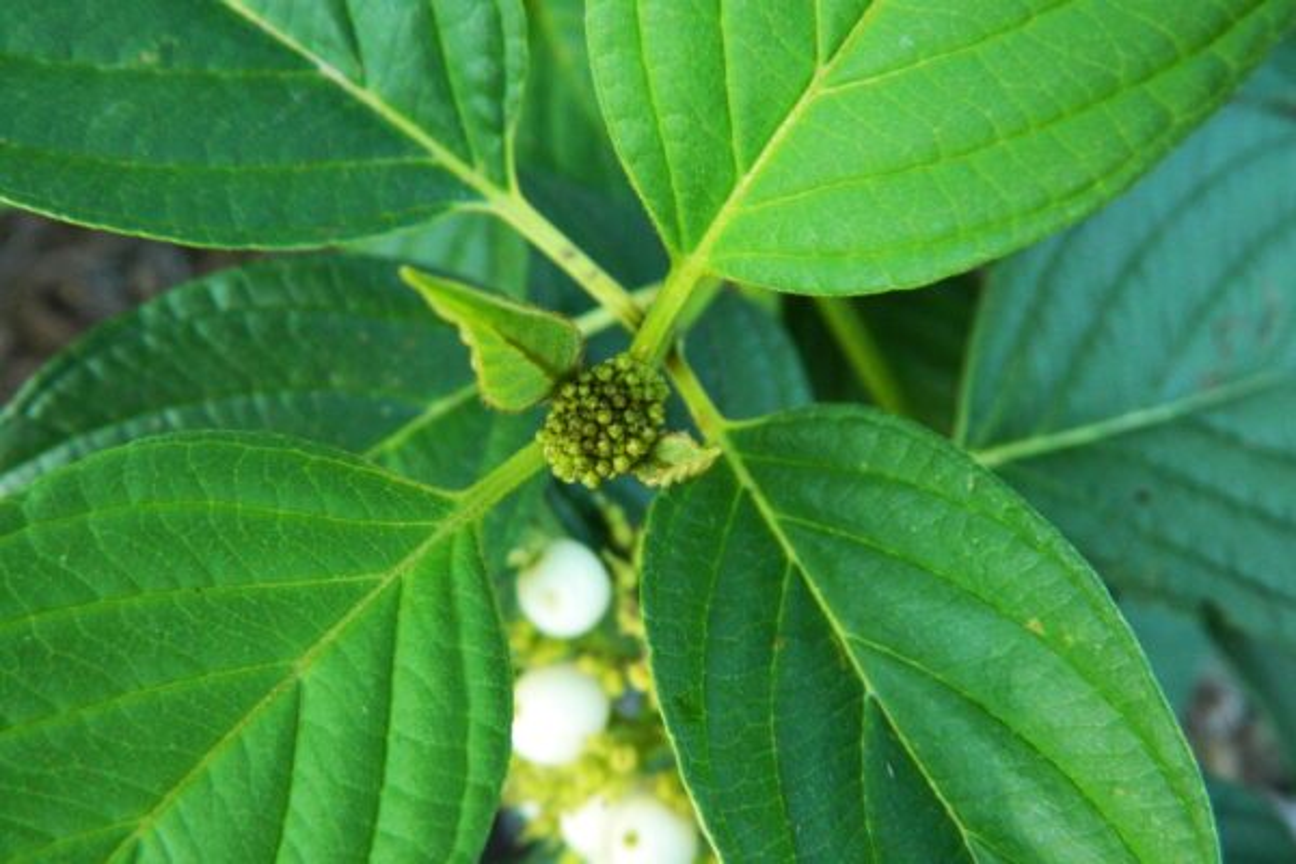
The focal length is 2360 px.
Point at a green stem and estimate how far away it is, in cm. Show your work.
Position in the image: (567, 258)
Edges: (495, 195), (640, 320)
Size in the image = sqrt((640 - 495)^2 + (320 - 195)^2) = 191 px
Physical size: about 1.5 cm
Distance = focal length * physical size / size in the image = 2360 * 1.5 / 191 = 18.5 cm
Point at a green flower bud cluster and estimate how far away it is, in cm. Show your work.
Position in the image: (603, 422)
Edges: (554, 474), (655, 370)
Size in the image = sqrt((655 - 554)^2 + (474 - 370)^2) = 145 px
Physical size: about 1.1 cm
Distance = focal length * physical size / size in the image = 2360 * 1.1 / 145 = 17.9 cm
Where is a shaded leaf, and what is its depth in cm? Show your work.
Position in the image: (504, 340)
Edges: (402, 268), (560, 381)
Size in the image = sqrt((560 - 402)^2 + (381 - 268)^2) = 194 px
Physical size: about 1.4 cm
Distance = focal length * physical size / size in the image = 2360 * 1.4 / 194 = 17.0 cm
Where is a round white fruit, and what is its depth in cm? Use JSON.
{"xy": [564, 590], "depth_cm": 20.3}
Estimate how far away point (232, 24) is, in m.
0.19
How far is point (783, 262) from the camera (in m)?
0.18
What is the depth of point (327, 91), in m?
0.19
